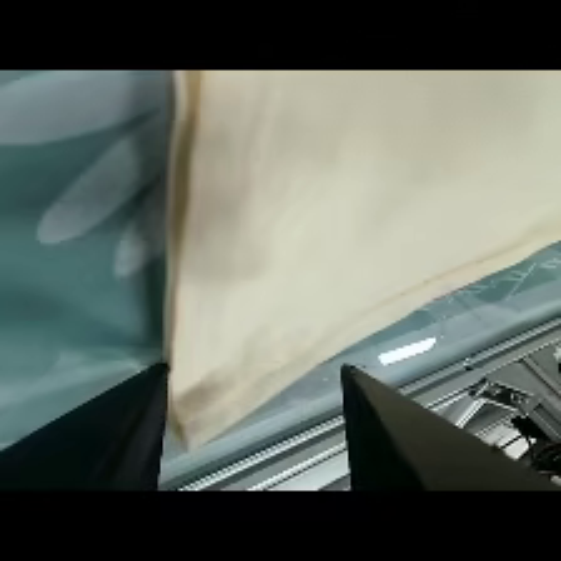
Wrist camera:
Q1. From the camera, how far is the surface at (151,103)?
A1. around 110 mm

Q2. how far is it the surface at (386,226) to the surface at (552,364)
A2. around 247 mm

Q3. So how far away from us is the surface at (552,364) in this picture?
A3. around 376 mm

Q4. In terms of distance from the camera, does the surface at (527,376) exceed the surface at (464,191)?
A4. yes

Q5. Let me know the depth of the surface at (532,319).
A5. around 354 mm

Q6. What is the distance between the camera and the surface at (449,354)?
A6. around 316 mm

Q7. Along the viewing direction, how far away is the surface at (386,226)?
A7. around 186 mm

